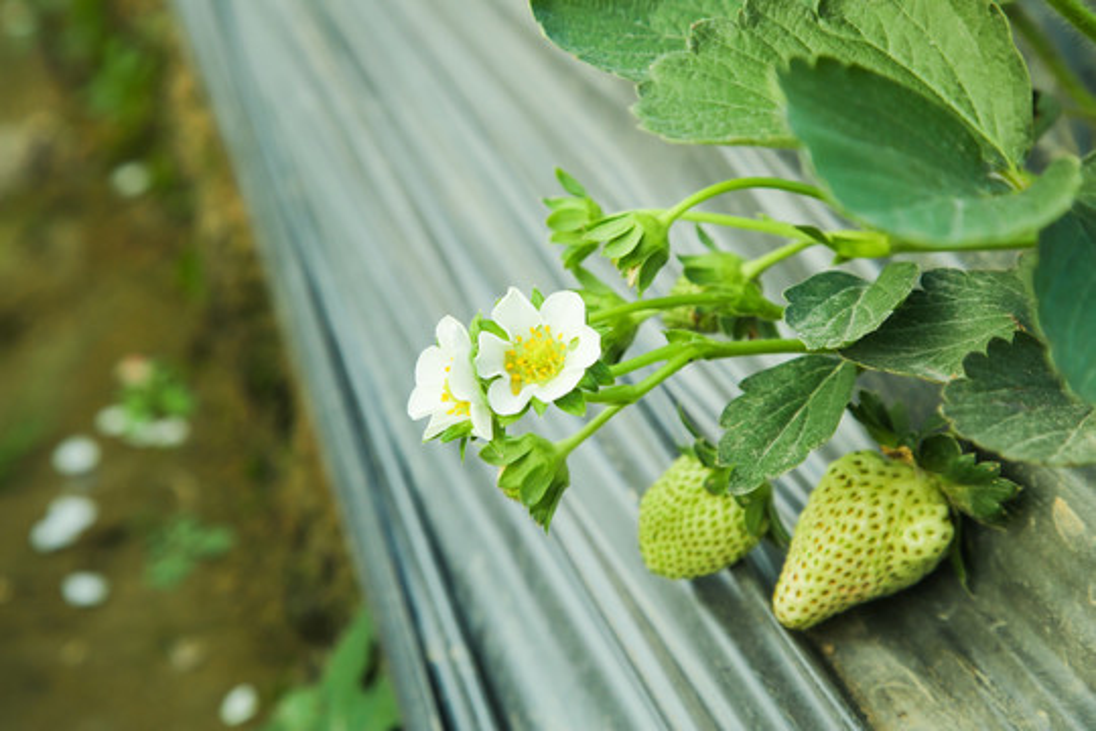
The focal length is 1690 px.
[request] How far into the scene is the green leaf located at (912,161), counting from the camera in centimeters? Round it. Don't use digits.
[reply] twenty-six centimetres
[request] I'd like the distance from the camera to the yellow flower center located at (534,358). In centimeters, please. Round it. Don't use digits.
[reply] twenty-nine centimetres
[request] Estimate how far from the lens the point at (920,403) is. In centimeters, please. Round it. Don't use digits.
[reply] thirty-seven centimetres
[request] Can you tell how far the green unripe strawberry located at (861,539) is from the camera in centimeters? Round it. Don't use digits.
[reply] thirty-three centimetres
